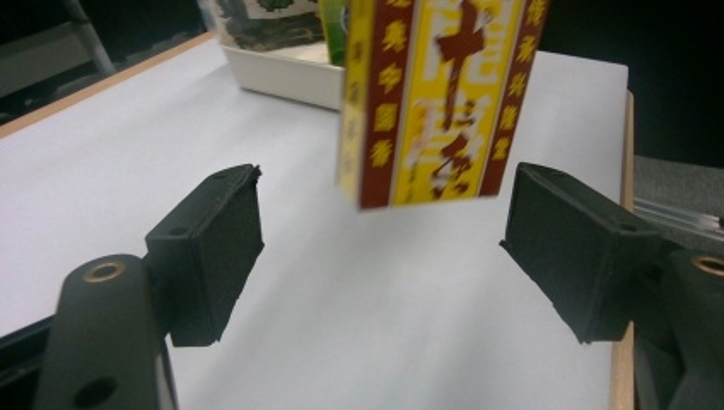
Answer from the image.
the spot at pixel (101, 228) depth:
26 centimeters
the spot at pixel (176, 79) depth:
43 centimeters
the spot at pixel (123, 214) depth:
27 centimeters
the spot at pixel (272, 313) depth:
21 centimeters
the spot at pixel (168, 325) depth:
8 centimeters
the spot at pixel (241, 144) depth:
33 centimeters
